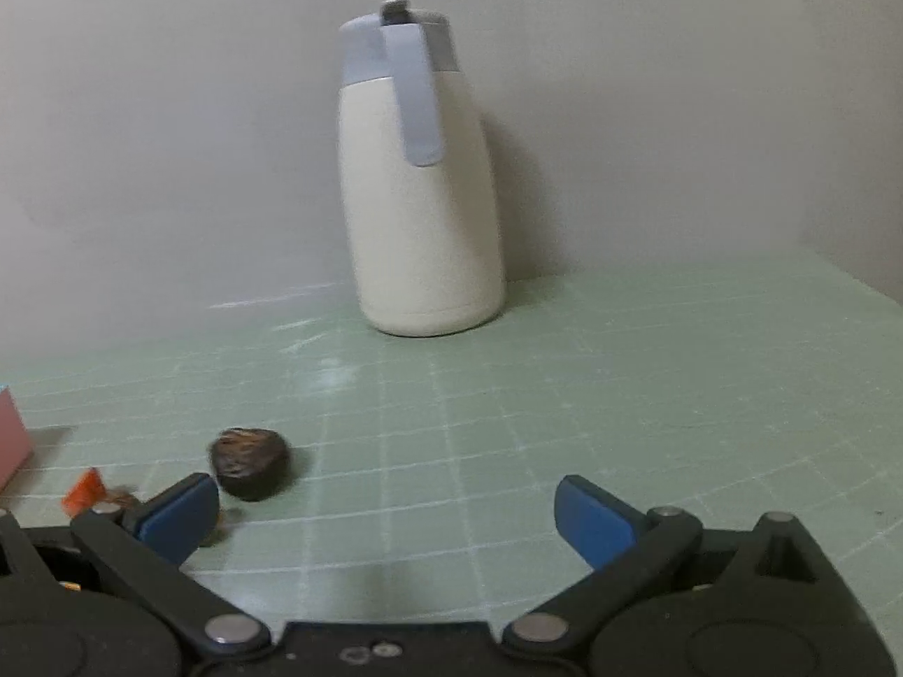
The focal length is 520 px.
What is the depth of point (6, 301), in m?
0.561
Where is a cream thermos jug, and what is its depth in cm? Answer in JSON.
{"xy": [421, 189], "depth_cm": 37.6}
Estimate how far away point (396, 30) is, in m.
0.311
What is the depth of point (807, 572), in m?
0.060
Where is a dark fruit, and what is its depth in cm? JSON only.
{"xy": [249, 463], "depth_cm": 26.3}
